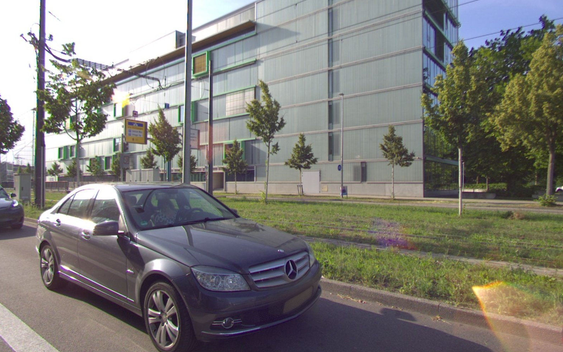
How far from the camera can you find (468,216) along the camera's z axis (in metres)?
14.0

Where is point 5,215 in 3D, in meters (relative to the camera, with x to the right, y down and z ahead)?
(-7.71, 1.07, 9.37)

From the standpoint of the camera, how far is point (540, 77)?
23781 mm

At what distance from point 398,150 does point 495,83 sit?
1856 centimetres

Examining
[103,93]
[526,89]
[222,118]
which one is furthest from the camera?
[222,118]

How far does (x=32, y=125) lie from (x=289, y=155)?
33110 mm

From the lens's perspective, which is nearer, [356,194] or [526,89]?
[526,89]

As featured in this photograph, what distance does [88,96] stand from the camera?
11.9 meters

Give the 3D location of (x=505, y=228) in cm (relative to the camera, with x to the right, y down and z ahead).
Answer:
(672, 153, 1136)

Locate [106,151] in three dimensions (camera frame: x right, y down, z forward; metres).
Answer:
(-38.46, -5.34, 75.14)

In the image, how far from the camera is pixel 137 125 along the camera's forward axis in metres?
35.2

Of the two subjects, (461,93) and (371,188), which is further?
(371,188)

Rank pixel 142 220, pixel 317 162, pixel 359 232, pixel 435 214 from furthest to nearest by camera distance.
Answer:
pixel 317 162, pixel 435 214, pixel 359 232, pixel 142 220

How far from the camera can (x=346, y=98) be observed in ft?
134

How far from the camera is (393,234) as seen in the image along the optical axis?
378 inches

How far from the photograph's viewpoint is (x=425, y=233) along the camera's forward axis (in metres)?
9.75

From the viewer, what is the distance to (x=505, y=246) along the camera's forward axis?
7.82 metres

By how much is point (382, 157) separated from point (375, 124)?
357cm

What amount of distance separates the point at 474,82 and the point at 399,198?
78.1 feet

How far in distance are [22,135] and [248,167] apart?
90.5ft

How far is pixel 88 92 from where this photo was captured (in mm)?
12006

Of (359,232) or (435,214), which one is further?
(435,214)

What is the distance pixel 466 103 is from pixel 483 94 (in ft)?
2.72
